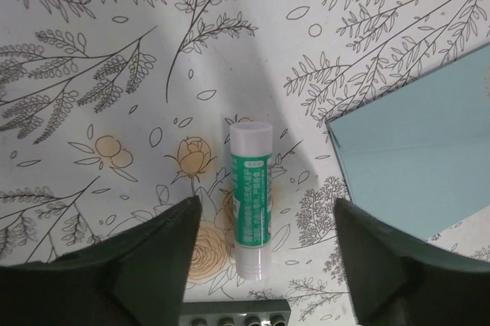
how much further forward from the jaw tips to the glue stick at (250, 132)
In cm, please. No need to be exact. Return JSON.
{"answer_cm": 1}

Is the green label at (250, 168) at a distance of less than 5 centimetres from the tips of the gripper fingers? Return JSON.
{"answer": true}

